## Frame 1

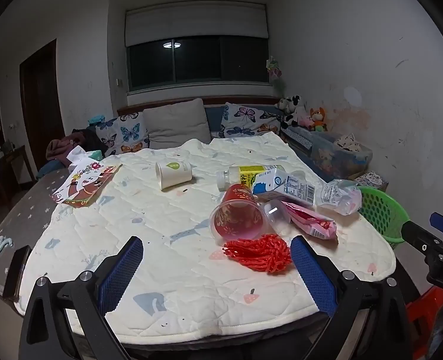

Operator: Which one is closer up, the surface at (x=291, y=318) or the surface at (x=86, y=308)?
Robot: surface at (x=86, y=308)
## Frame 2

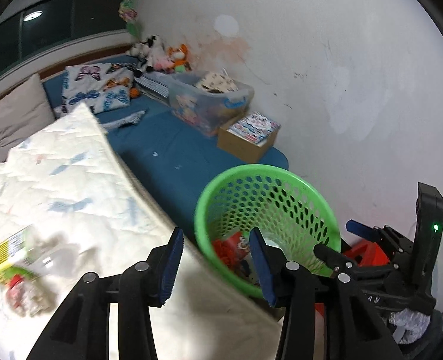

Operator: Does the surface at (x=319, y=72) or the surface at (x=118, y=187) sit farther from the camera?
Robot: surface at (x=319, y=72)
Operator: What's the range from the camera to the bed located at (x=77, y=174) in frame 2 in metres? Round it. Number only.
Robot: 0.24
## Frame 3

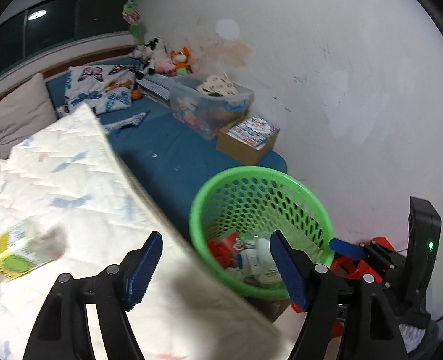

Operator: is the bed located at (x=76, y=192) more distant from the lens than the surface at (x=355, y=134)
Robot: no
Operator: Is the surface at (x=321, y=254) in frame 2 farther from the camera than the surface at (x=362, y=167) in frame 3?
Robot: no
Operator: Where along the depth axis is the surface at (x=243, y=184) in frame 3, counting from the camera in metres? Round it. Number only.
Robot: 0.40
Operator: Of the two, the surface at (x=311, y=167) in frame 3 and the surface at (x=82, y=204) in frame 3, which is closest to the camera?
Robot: surface at (x=82, y=204) in frame 3
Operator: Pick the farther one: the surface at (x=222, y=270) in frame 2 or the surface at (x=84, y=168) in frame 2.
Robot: surface at (x=84, y=168) in frame 2
